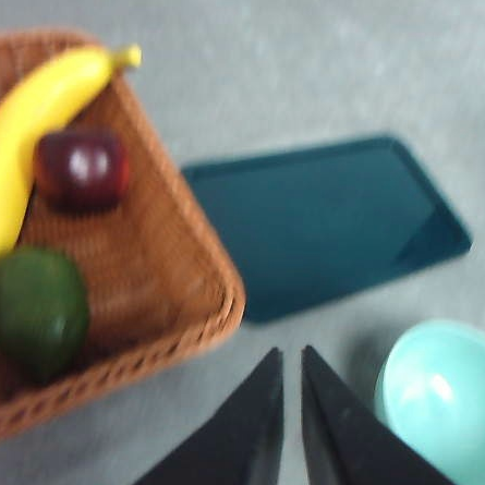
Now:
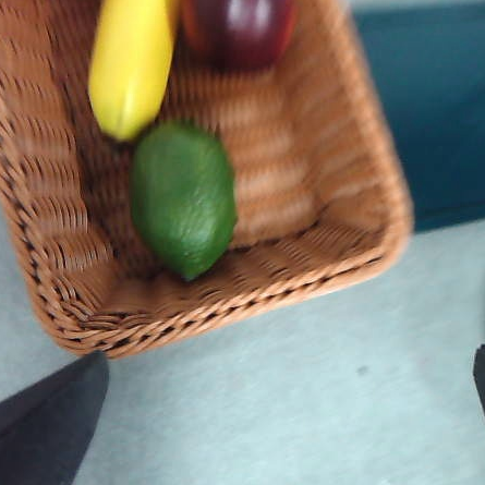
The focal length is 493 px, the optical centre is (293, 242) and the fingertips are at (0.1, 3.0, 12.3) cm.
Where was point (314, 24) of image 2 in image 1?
[147, 168]
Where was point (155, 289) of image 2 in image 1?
[10, 400]
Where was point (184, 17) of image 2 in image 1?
[37, 175]
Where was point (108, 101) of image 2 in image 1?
out of view
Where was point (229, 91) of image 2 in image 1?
[82, 229]
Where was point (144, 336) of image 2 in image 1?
out of view
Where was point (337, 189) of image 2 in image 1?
[186, 288]
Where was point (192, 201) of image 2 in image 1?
[43, 299]
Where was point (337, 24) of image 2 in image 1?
[163, 164]
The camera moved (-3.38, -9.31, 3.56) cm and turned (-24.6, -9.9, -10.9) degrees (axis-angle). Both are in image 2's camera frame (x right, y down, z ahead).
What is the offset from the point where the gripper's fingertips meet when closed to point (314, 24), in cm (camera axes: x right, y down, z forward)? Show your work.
Same point in image 1: (147, 168)
Lens distortion: small
With the camera's turn undone = (147, 168) rotated by (24.6, 9.9, 10.9) degrees = (260, -95)
Parallax in y = -95 − 24 = -119 px
Pixels from centre = -95 − 242 = -337 px
Depth = (focal length × move down − pixels from centre × move ahead) ÷ parallax = (493 × (-9.31) − (-337) × 3.56) ÷ (-119) = (-4589.83 − (-1199.72)) ÷ (-119) = -3390.11 ÷ (-119) = 28.5 cm
Right of the camera = (x − centre x) × depth ÷ focal length = (314 − 293) × 28.5 ÷ 493 = 1.2 cm
Down from the camera = (y − centre y) × depth ÷ focal length = (24 − 242) × 28.5 ÷ 493 = -12.6 cm
From the fingertips = (right, down, depth) − fingertips = (1.2, -12.6, 28.5) − (0.1, 3.0, 12.3) = (1.1, -15.6, 16.2) cm
Between the fingers? no
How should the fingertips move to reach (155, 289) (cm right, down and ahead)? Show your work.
Same point in image 1: (10, 400)
Lens distortion: small
With the camera's turn undone = (10, 400) rotated by (24.6, 9.9, 10.9) degrees = (116, 137)
Parallax in y = 137 − 289 = -152 px
Pixels from centre = 137 − 242 = -105 px
Depth = (focal length × move down − pixels from centre × move ahead) ÷ parallax = (493 × (-9.31) − (-105) × 3.56) ÷ (-152) = (-4589.83 − (-373.8)) ÷ (-152) = -4216.03 ÷ (-152) = 27.7 cm
Right of the camera = (x − centre x) × depth ÷ focal length = (155 − 293) × 27.7 ÷ 493 = -7.8 cm
Down from the camera = (y − centre y) × depth ÷ focal length = (289 − 242) × 27.7 ÷ 493 = 2.6 cm
From the fingertips = (right, down, depth) − fingertips = (-7.8, 2.6, 27.7) − (0.1, 3.0, 12.3) = (-7.9, -0.4, 15.4) cm
Between the fingers? no
